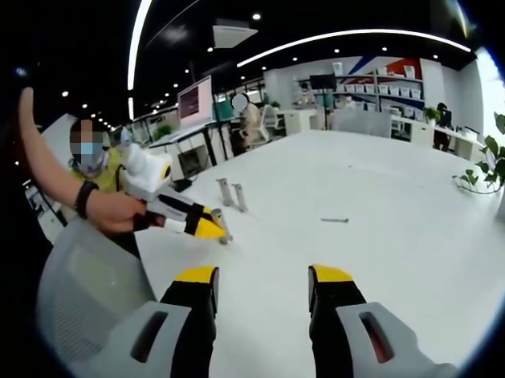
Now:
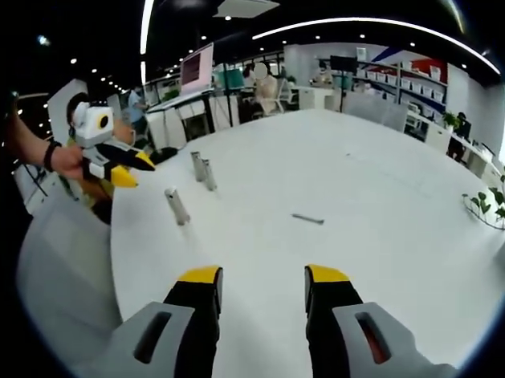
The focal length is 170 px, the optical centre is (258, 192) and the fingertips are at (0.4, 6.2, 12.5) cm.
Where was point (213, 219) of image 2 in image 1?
[255, 235]
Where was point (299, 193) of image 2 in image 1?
[320, 202]
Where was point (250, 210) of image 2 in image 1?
[285, 222]
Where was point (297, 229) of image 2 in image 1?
[326, 231]
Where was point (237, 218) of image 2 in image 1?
[276, 230]
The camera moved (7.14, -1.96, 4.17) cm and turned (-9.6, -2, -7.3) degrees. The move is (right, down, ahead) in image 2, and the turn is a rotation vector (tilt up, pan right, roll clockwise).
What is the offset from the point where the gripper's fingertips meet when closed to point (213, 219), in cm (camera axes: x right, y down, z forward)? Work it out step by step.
In image 1: (255, 235)
Lens distortion: small
Without the rotation = (255, 235) rotated by (9.6, 2, 7.3) degrees = (257, 205)
Shift in x = 257 − 213 = 44 px
Pixels from centre = 257 − 258 = -1 px
Depth = (focal length × move right − pixels from centre × move ahead) ÷ shift = (170 × 7.14 − (-1) × 4.17) ÷ 44 = (1213.8 − (-4.17)) ÷ 44 = 1217.97 ÷ 44 = 27.7 cm
Right of the camera ≈ -7.5 cm
Down from the camera ≈ 4.5 cm
From the fingertips = (right, down, depth) − fingertips = (-7.5, 4.5, 27.7) − (0.4, 6.2, 12.5) = (-7.9, -1.7, 15.2) cm
Between the fingers? no
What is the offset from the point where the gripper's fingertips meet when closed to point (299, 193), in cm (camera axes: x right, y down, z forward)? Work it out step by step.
In image 1: (320, 202)
Lens distortion: too large to triangulate
Depth ≈ 30.4 cm
Right of the camera = (x − centre x) × depth ÷ focal length = (299 − 258) × 30.4 ÷ 170 = 7.3 cm
Down from the camera = (y − centre y) × depth ÷ focal length = (193 − 192) × 30.4 ÷ 170 = 0.2 cm
From the fingertips = (right, down, depth) − fingertips = (7.3, 0.2, 30.4) − (0.4, 6.2, 12.5) = (6.9, -6.0, 17.9) cm
Between the fingers? no
